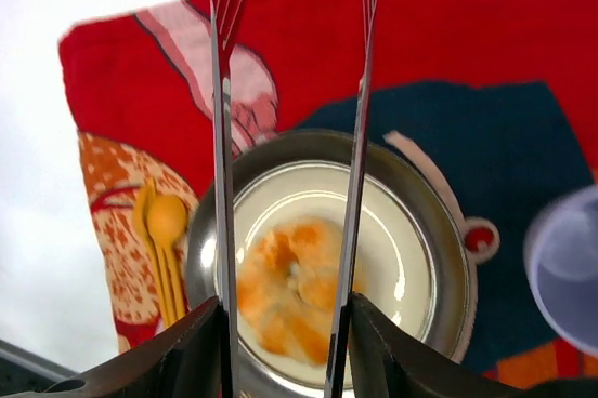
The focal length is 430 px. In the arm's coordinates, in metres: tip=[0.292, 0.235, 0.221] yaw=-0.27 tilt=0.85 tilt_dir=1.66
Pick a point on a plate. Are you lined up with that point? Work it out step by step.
Plate: pixel (291, 177)
Where the gripper would land, going straight down: (386, 252)
Error right in the image ~ -0.070 m
Error up in the image ~ 0.056 m
Image right, in the arm's axes = (cos(yaw), sin(yaw)) = (cos(-0.27), sin(-0.27)) = (0.964, -0.267)
Image up, in the arm's axes = (-sin(yaw), cos(yaw)) = (0.267, 0.964)
Move = error right * image right + error up * image up = -0.070 * (0.964, -0.267) + 0.056 * (0.267, 0.964) = (-0.053, 0.073) m
Target = tip + move = (0.292, 0.235) + (-0.053, 0.073) = (0.239, 0.308) m
Distance to move = sqrt((-0.053)**2 + 0.073**2) = 0.090 m
Lined up (within 0.02 m)? 0.090 >= 0.02, so no
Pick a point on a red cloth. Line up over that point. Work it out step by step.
Red cloth: pixel (575, 39)
Where the gripper would land, going straight down: (386, 252)
Error right in the image ~ 0.115 m
Error up in the image ~ 0.133 m
Image right, in the arm's axes = (cos(yaw), sin(yaw)) = (cos(-0.27), sin(-0.27)) = (0.964, -0.267)
Image up, in the arm's axes = (-sin(yaw), cos(yaw)) = (0.267, 0.964)
Move = error right * image right + error up * image up = 0.115 * (0.964, -0.267) + 0.133 * (0.267, 0.964) = (0.146, 0.098) m
Target = tip + move = (0.292, 0.235) + (0.146, 0.098) = (0.438, 0.333) m
Distance to move = sqrt(0.146**2 + 0.098**2) = 0.176 m
Lined up already (within 0.02 m)? 0.176 >= 0.02, so no
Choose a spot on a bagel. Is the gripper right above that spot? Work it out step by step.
Bagel: pixel (289, 269)
Where the gripper would land, going straight down: (386, 252)
Error right in the image ~ -0.068 m
Error up in the image ~ -0.013 m
Image right, in the arm's axes = (cos(yaw), sin(yaw)) = (cos(-0.27), sin(-0.27)) = (0.964, -0.267)
Image up, in the arm's axes = (-sin(yaw), cos(yaw)) = (0.267, 0.964)
Move = error right * image right + error up * image up = -0.068 * (0.964, -0.267) + (-0.013) * (0.267, 0.964) = (-0.069, 0.006) m
Target = tip + move = (0.292, 0.235) + (-0.069, 0.006) = (0.223, 0.241) m
Distance to move = sqrt((-0.069)**2 + 0.006**2) = 0.069 m
Lined up (within 0.02 m)? 0.069 >= 0.02, so no
